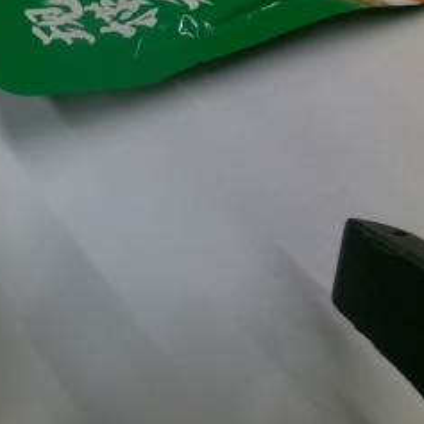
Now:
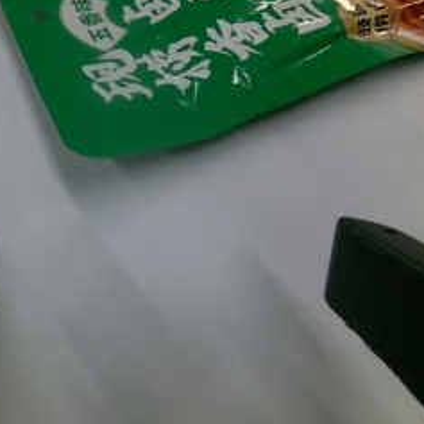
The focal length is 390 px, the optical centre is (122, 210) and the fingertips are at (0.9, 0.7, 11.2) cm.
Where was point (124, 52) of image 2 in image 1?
out of view
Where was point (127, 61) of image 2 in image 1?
[74, 8]
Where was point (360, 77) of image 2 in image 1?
[310, 31]
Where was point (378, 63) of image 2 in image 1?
[328, 16]
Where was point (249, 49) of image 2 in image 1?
out of view
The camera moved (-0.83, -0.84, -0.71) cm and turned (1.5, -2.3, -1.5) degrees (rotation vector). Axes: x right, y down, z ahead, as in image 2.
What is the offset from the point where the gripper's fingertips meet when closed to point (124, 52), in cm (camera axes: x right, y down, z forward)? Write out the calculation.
In image 1: out of view, so can't triangulate
Estimated depth ~ 15.7 cm
Right of the camera = (x - centre x) * depth / focal length = (124 - 122) * 15.7 / 390 = 0.1 cm
Down from the camera = (y - centre y) * depth / focal length = (52 - 210) * 15.7 / 390 = -6.4 cm
From the fingertips = (right, down, depth) - fingertips = (0.1, -6.4, 15.7) - (0.9, 0.7, 11.2) = (-0.8, -7.1, 4.5) cm
Between the fingers? no
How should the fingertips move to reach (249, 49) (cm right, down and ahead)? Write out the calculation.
In image 1: out of view, so can't triangulate
Estimated depth ~ 15.3 cm
Right of the camera = (x - centre x) * depth / focal length = (249 - 122) * 15.3 / 390 = 5.0 cm
Down from the camera = (y - centre y) * depth / focal length = (49 - 210) * 15.3 / 390 = -6.3 cm
From the fingertips = (right, down, depth) - fingertips = (5.0, -6.3, 15.3) - (0.9, 0.7, 11.2) = (4.1, -7.0, 4.1) cm
Between the fingers? no
